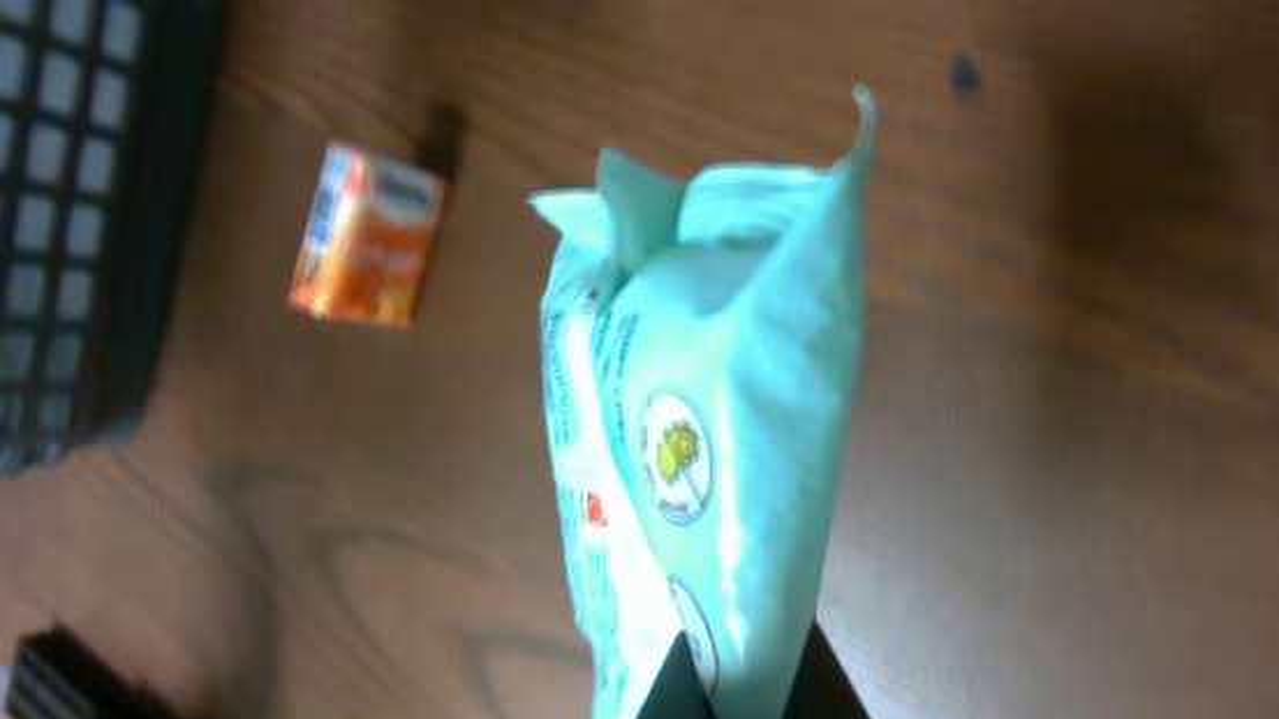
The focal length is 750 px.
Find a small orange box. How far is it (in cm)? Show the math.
Location: (378, 204)
Edges: (347, 320), (389, 161)
Apparent size = sqrt((389 - 347)^2 + (320 - 161)^2) = 164 px
Physical size: about 7.3 cm
Distance = focal length * physical size / apparent size = 750 * 7.3 / 164 = 33.4 cm
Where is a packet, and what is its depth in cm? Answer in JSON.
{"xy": [701, 310], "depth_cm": 8.4}
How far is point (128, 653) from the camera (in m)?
0.483
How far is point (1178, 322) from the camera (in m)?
0.232
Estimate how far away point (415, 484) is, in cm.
37.1
